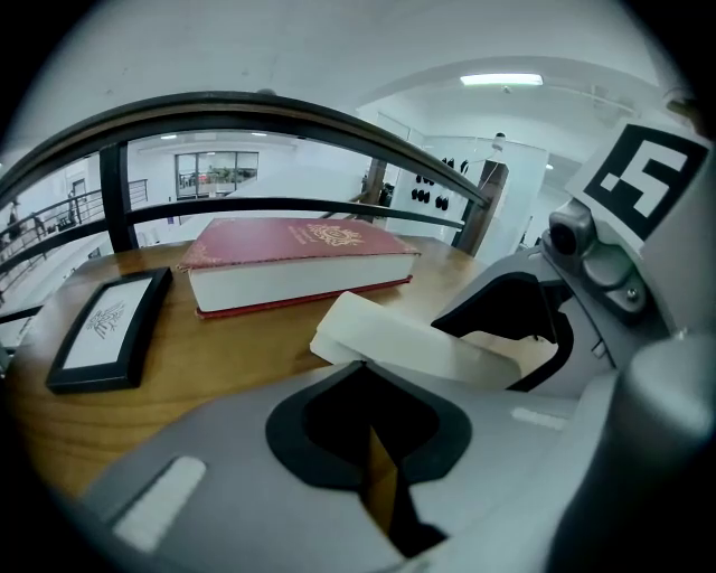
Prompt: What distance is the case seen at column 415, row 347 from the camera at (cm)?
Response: Approx. 11.8 centimeters

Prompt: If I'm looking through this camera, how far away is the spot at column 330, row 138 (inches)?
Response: Approx. 12.6 inches

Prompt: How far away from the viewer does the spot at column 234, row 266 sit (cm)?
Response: Approx. 11.6 centimeters

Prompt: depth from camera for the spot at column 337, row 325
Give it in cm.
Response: Approx. 12.3 centimeters

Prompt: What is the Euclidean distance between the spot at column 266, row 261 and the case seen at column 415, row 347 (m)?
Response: Approx. 0.137 meters

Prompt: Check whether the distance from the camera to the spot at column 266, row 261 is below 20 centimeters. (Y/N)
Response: Y

